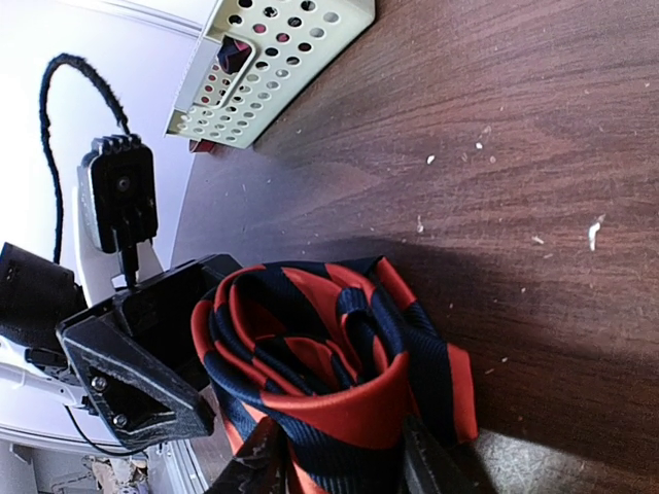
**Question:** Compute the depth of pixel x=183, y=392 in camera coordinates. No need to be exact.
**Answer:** 0.10 m

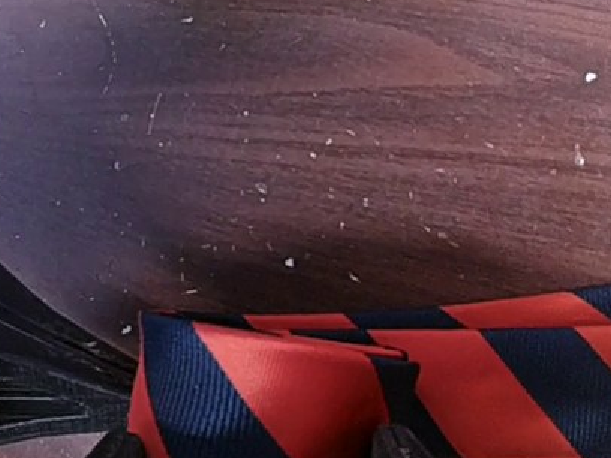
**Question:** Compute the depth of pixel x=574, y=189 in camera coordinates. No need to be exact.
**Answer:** 0.13 m

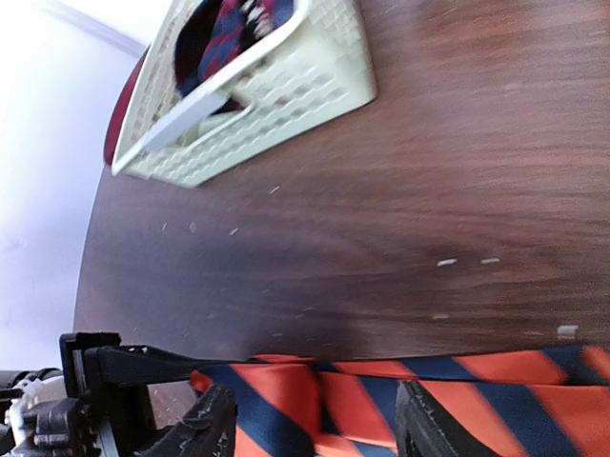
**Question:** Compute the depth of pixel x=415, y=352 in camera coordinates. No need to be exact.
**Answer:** 0.14 m

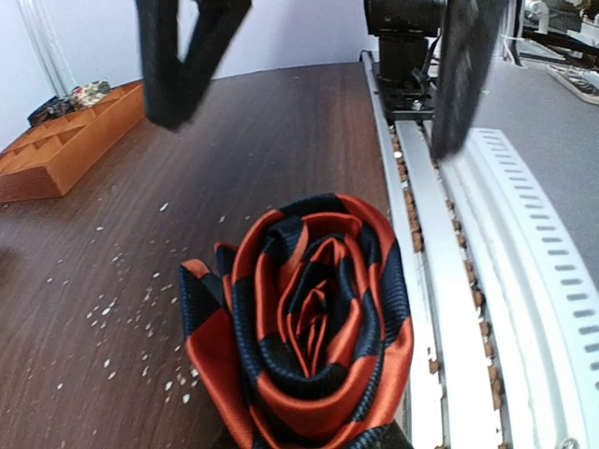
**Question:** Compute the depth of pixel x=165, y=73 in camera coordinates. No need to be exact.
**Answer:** 0.08 m

